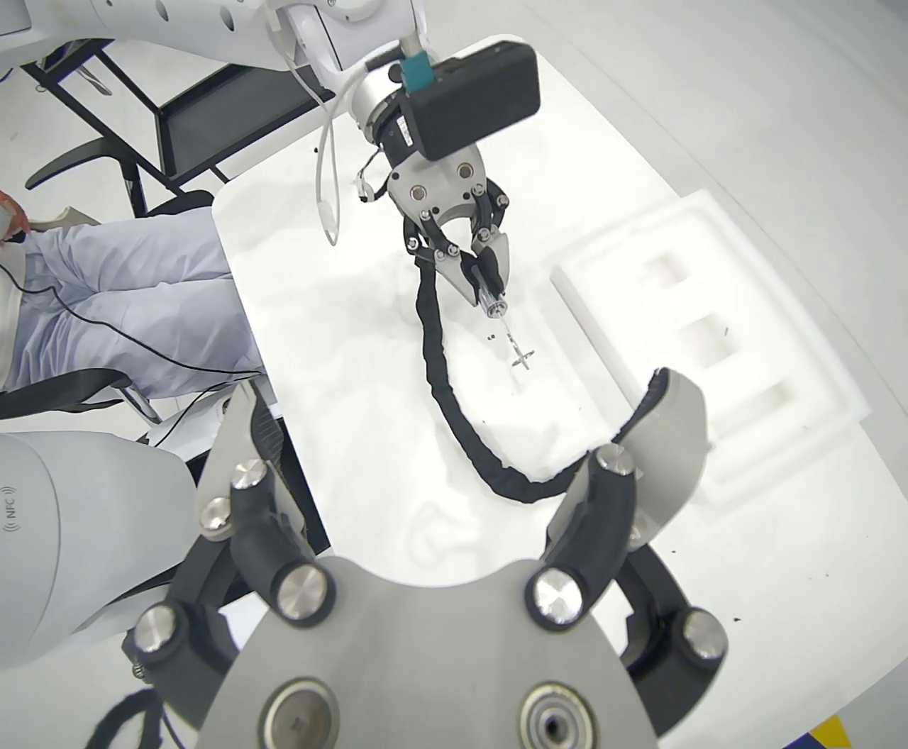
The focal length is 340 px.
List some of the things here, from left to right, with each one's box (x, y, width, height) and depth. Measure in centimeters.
black chair: [25, 137, 189, 81]; 65.1 cm
white foam block: [552, 191, 316, 311]; 38.0 cm

